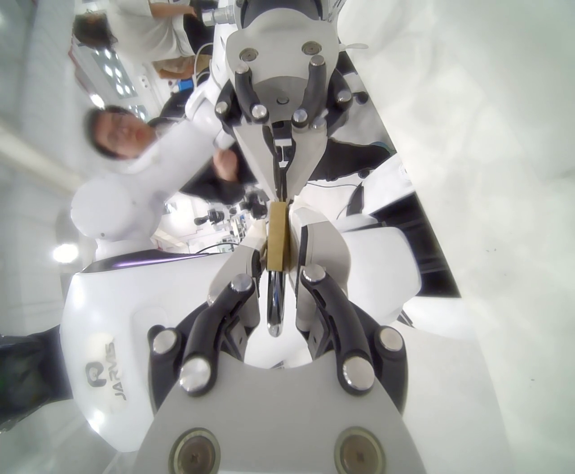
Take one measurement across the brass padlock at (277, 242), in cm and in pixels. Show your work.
True size ≈ 3.6 cm
Opposite edges: (277, 271), (279, 201)
Size in the image = √((279 − 277)² + (271 − 201)²) = 70 px
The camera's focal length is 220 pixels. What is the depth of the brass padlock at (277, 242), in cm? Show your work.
Depth = focal length × true size / size in the image = 220 × 3.6 / 70 = 11.3 cm
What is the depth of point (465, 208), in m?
0.253
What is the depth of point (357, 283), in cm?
37.6
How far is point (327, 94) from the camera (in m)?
0.127
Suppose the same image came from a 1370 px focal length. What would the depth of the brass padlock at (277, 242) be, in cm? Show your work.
Depth = focal length × true size / size in the image = 1370 × 3.6 / 70 = 70.5 cm
